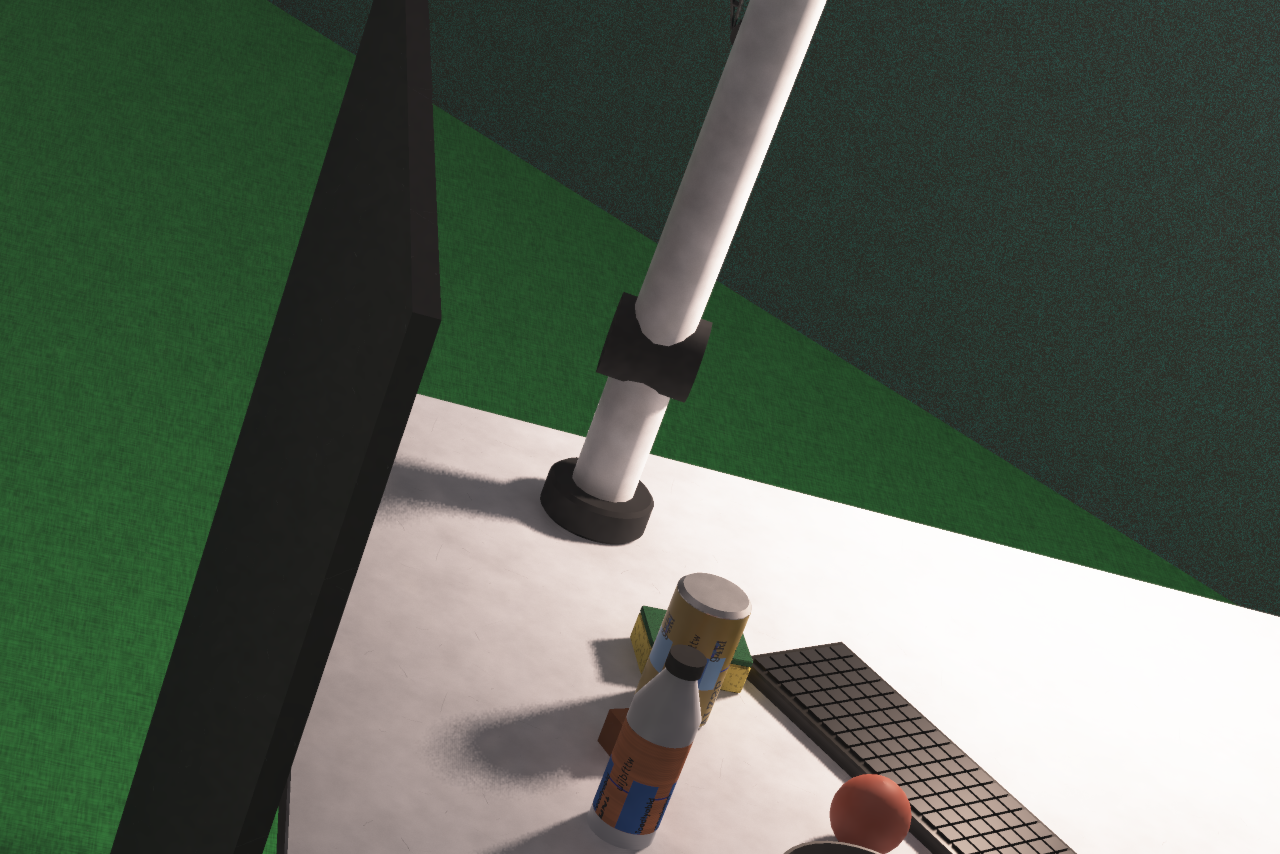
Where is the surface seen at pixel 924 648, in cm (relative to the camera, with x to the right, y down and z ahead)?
(26.5, 20.6, 285.0)

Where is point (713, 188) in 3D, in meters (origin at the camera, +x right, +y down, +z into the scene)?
(0.064, -0.206, 2.644)

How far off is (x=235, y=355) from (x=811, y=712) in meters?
2.060

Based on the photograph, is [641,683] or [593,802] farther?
[641,683]

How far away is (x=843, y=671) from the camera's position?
8.949 feet

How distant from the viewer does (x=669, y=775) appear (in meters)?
2.372

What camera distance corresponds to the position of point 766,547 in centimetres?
292.4

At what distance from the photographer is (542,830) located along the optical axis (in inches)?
93.81

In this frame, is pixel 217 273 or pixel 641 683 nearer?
pixel 641 683

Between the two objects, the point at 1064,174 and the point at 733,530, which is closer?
the point at 733,530

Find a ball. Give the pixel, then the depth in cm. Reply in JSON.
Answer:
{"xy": [870, 813], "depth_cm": 246.3}

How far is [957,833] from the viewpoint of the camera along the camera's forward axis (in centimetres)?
254.8

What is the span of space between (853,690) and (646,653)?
19.9 centimetres

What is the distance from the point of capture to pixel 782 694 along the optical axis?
266.1cm

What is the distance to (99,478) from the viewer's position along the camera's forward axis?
4.094 metres

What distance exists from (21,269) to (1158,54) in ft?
5.873

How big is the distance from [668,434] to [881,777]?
2311 mm

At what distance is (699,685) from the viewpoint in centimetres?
255.5
